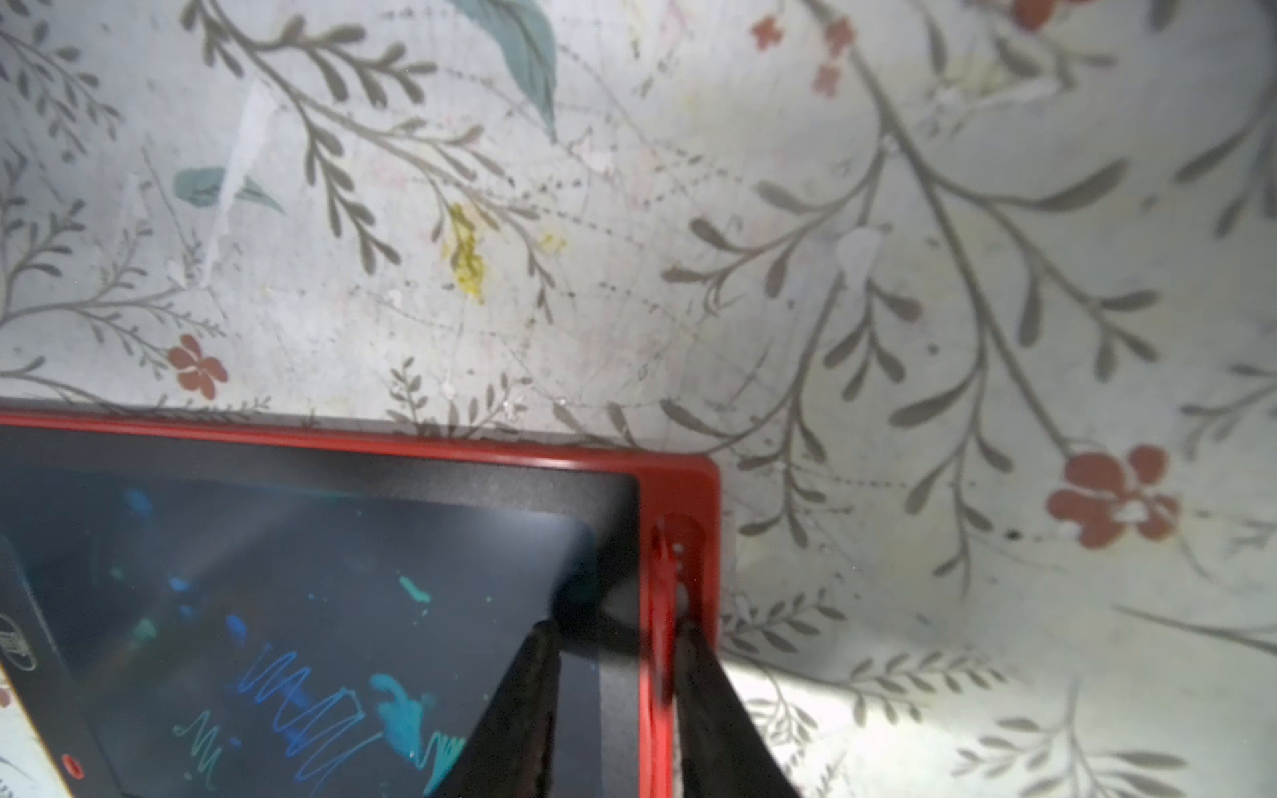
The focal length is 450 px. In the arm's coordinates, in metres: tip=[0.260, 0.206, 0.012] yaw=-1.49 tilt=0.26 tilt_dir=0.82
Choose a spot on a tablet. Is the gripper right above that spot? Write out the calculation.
Tablet: pixel (273, 600)
Where the gripper would land: (621, 646)
Offset right in the picture: about -0.088 m
Offset up in the picture: about -0.003 m
Picture right, in the arm's axes = (cos(yaw), sin(yaw)) = (cos(-1.49), sin(-1.49)) = (0.081, -0.997)
Picture up, in the arm's axes = (-sin(yaw), cos(yaw)) = (0.997, 0.081)
Move = offset right * picture right + offset up * picture up = -0.088 * (0.081, -0.997) + (-0.003) * (0.997, 0.081) = (-0.010, 0.087) m
New position = tip + move = (0.260, 0.206) + (-0.010, 0.087) = (0.250, 0.293) m
Distance to move = sqrt((-0.010)^2 + 0.087^2) = 0.088 m
Lined up (within 0.02 m)? 0.088 >= 0.02, so no
